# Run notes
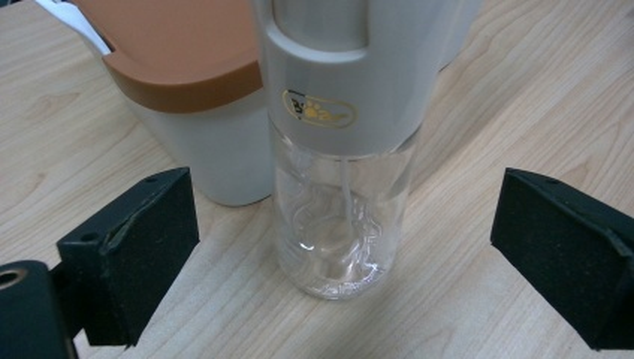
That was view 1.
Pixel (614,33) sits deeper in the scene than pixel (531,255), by 20.3 cm.
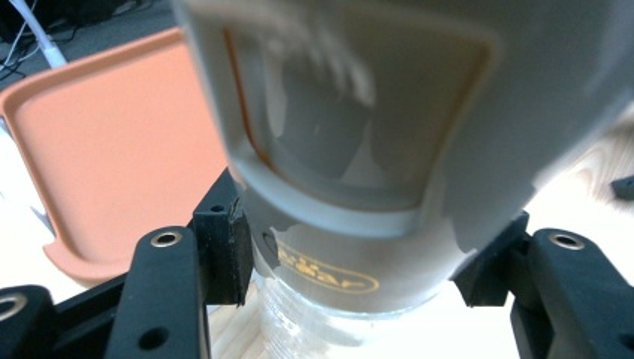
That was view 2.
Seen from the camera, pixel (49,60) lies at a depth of 146.8 cm.
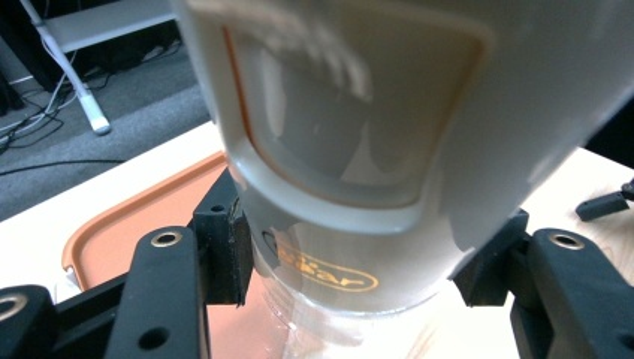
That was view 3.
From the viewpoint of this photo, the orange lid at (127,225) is 25.4 cm away.
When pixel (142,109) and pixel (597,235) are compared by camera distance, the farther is pixel (142,109).
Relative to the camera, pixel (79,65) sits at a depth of 184.5 cm.
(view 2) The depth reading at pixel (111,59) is 23.2 cm.
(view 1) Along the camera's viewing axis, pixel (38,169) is 20.9 cm out.
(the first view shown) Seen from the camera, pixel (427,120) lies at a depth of 22.8 cm.
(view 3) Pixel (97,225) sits 24.9 cm from the camera.
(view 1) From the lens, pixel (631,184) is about 19.7 cm away.
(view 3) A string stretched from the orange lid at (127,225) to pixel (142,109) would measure 162.0 cm.
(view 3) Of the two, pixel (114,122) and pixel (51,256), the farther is pixel (114,122).
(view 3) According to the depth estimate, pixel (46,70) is 178.4 cm from the camera.
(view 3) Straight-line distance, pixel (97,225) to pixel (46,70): 212.8 cm.
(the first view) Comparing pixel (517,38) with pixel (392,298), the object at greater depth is pixel (517,38).
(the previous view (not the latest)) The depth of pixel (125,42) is 167.5 cm.
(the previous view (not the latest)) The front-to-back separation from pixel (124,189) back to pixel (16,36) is 149.3 cm.
